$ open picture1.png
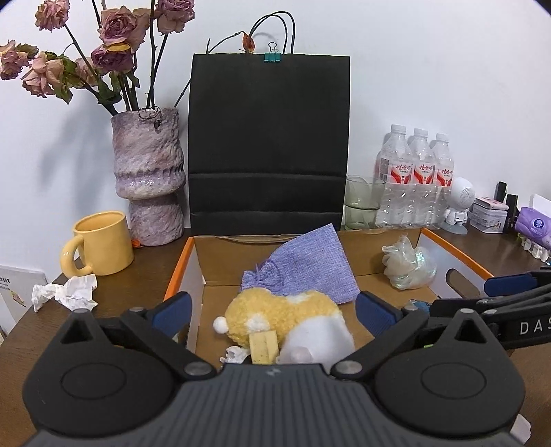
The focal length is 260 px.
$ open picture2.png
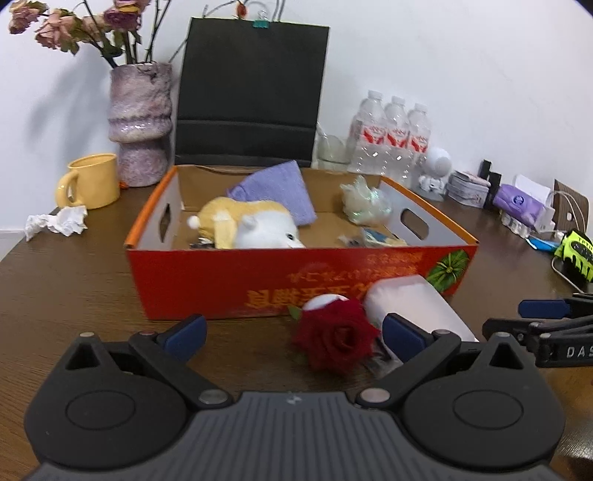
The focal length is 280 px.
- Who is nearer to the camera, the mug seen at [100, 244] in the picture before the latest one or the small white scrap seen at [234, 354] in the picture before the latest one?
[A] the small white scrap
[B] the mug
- [A] the small white scrap
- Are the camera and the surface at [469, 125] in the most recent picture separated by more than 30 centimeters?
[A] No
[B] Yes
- [B] Yes
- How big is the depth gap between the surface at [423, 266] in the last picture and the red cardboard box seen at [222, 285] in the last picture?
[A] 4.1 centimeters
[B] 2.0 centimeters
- [A] 4.1 centimeters
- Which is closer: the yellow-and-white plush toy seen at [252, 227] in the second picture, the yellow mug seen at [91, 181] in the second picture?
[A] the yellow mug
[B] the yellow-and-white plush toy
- [B] the yellow-and-white plush toy
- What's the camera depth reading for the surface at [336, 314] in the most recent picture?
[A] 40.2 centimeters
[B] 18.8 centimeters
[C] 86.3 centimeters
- [B] 18.8 centimeters
